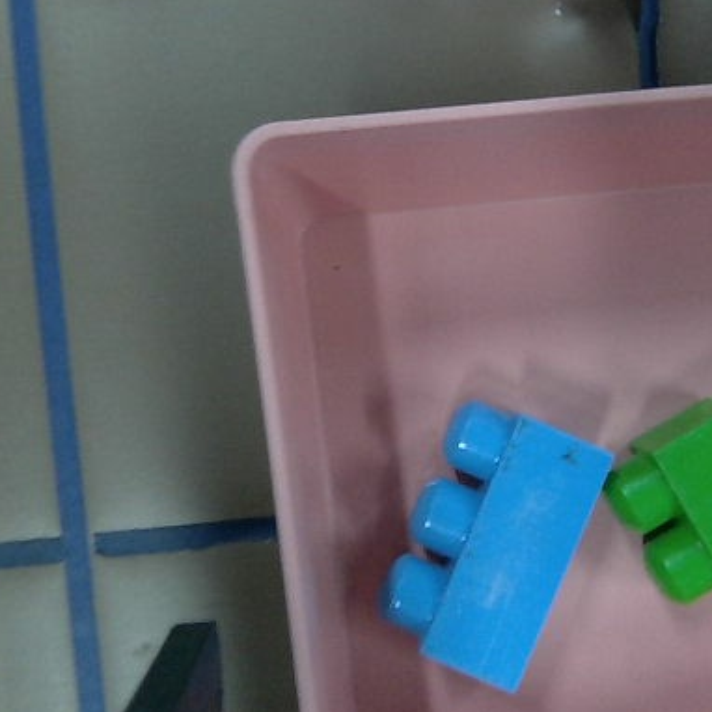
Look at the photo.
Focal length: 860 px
If a hook dragged the blue block at <506, 534> horizontally until it lined up with the picture's centre, would it move right or left?
(A) right
(B) left
Answer:
B
If the blue block at <506, 534> slides left in the image, does the sideways gap between it and the green brick at <701, 489> get smaller?
(A) no
(B) yes
Answer:
A
Rotate the picture 90 degrees clockwise: which edge, bottom or top, is the green brick at <701, 489> now closer to?
(A) top
(B) bottom
Answer:
B
